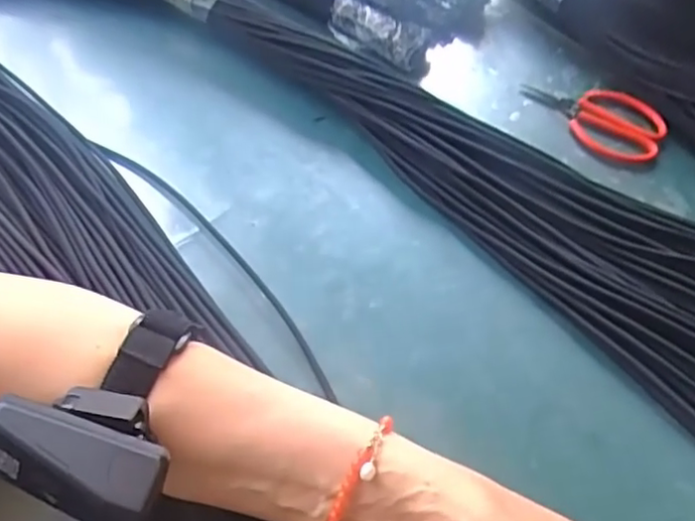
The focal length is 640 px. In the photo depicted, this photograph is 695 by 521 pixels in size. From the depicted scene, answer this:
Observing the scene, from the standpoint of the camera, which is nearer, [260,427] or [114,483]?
[114,483]

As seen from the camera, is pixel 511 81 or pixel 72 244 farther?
pixel 511 81

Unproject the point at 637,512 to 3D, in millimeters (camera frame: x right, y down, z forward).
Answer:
(150, 130, 341)

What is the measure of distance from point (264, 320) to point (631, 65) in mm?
386

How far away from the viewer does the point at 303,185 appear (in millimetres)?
448

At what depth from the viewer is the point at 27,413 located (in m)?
0.240

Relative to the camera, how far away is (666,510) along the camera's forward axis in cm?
34.4

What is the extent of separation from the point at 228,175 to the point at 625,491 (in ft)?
1.047

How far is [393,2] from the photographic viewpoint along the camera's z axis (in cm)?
53.1

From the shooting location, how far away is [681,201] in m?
0.487

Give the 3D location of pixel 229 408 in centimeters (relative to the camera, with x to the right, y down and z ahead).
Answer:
(-5.0, 6.2, 26.9)

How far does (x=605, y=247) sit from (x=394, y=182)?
0.147 metres

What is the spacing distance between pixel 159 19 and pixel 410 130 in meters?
0.256

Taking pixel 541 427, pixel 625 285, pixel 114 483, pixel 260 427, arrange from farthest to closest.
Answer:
pixel 625 285
pixel 541 427
pixel 260 427
pixel 114 483

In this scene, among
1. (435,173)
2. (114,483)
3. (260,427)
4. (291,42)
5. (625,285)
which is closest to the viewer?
(114,483)

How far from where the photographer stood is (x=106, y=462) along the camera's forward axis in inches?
9.37

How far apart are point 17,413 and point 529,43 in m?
0.521

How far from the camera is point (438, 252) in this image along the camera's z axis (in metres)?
0.429

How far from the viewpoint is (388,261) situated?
1.377ft

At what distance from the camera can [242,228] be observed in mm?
420

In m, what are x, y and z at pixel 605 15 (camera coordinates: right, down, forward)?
(0.222, -0.212, 0.564)

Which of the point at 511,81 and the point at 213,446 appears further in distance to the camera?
the point at 511,81

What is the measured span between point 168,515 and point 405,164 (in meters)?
0.284
